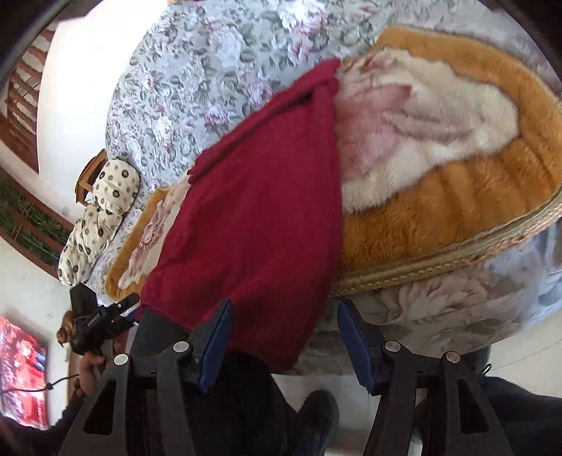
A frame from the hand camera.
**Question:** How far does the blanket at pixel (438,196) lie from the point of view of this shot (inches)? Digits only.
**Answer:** 3.9

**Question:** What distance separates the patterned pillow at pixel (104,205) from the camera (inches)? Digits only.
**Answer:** 24.8

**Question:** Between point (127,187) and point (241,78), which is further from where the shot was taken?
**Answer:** point (127,187)

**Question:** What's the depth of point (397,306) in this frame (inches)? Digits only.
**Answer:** 5.1

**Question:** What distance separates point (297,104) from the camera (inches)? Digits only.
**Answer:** 10.8

